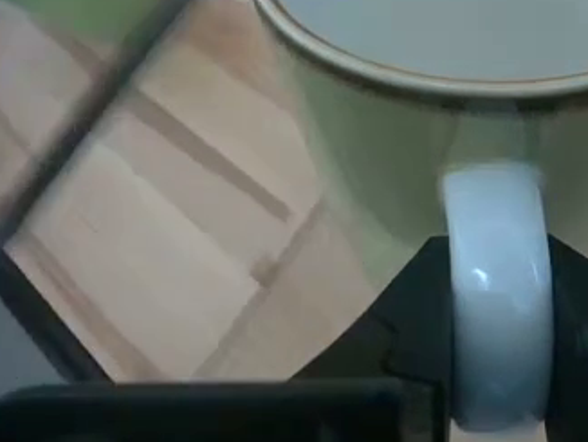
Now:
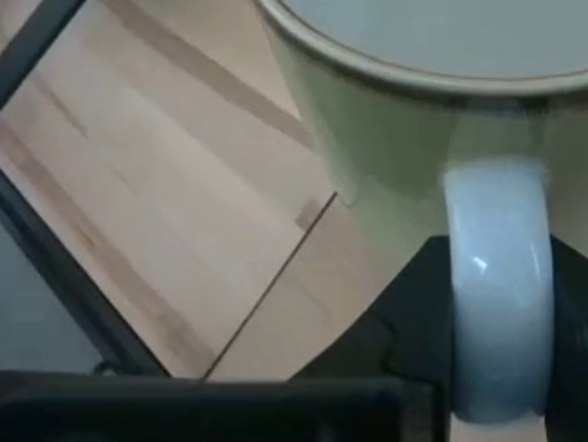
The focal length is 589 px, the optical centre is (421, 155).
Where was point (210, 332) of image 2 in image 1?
[173, 370]
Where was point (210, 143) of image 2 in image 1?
[173, 196]
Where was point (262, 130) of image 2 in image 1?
[221, 186]
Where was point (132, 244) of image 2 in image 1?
[101, 289]
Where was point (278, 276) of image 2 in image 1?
[236, 323]
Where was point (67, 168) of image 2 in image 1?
[37, 214]
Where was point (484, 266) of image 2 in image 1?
moved
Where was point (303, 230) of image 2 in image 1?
[258, 282]
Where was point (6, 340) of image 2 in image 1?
out of view
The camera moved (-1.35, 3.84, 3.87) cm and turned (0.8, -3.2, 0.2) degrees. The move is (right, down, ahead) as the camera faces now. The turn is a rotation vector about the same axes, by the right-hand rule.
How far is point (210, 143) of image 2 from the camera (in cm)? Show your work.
In image 1: (173, 196)
Lens distortion: small
Without the rotation = (173, 196) rotated by (-0.8, 3.2, -0.2) degrees = (211, 204)
Parallax in y = 204 - 143 = 61 px
Pixels from centre = 204 - 155 = 49 px
Depth = (focal length * move down - pixels from centre * move ahead) / parallax = (589 * 3.84 - 49 * 3.87) / 61 = (2261.76 - 189.63) / 61 = 2072.13 / 61 = 34.0 cm
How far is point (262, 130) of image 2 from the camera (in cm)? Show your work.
In image 1: (221, 186)
Lens distortion: small
Without the rotation = (221, 186) rotated by (-0.8, 3.2, -0.2) degrees = (257, 194)
Parallax in y = 194 - 130 = 64 px
Pixels from centre = 194 - 155 = 39 px
Depth = (focal length * move down - pixels from centre * move ahead) / parallax = (589 * 3.84 - 39 * 3.87) / 64 = (2261.76 - 150.93) / 64 = 2110.83 / 64 = 33.0 cm
